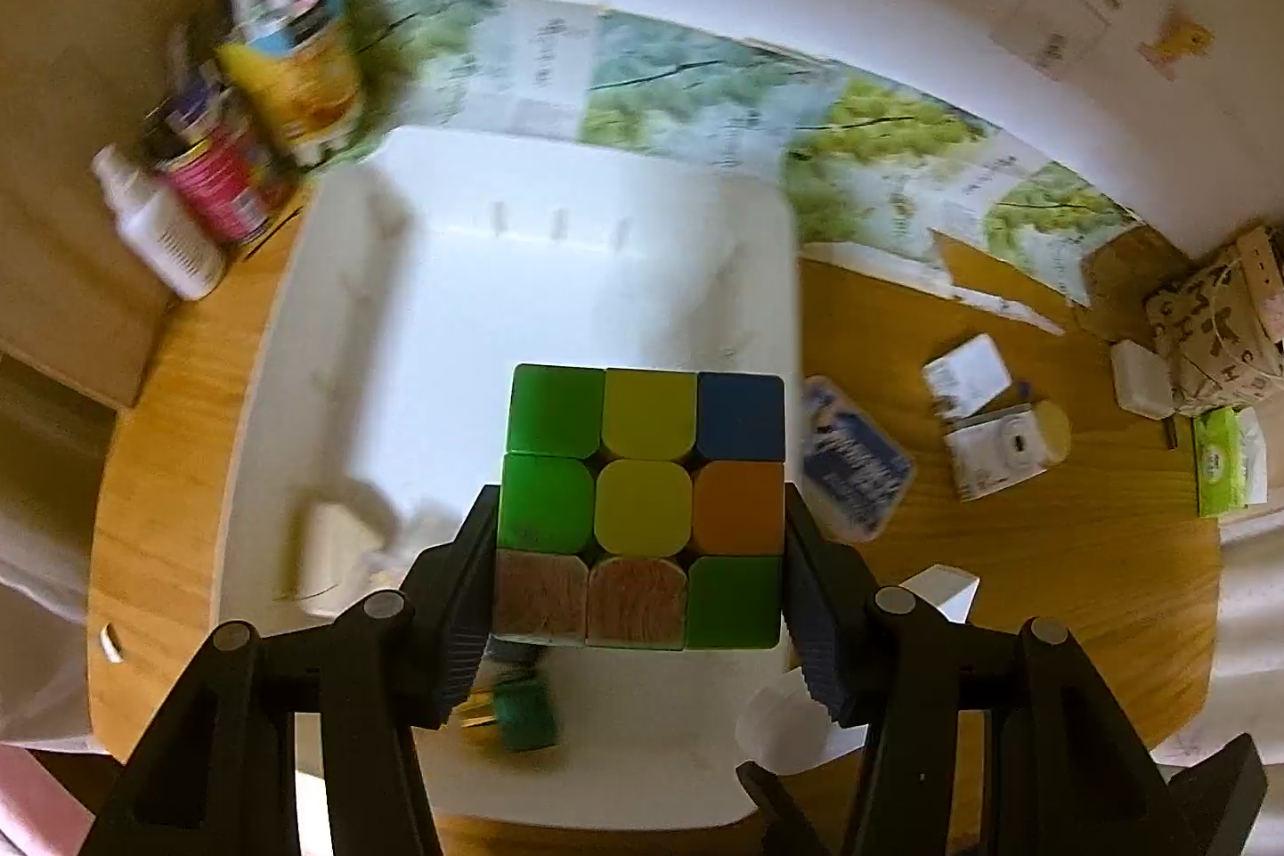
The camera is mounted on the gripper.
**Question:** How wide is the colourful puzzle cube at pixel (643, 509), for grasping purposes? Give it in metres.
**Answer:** 0.052

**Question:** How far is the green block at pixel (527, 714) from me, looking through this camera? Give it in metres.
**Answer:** 0.210

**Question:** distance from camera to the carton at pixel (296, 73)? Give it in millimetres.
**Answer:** 248

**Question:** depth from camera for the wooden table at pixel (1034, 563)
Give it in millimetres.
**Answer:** 316

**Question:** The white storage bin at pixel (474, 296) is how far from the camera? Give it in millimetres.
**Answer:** 315

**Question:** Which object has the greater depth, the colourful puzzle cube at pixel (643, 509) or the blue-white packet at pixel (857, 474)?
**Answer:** blue-white packet

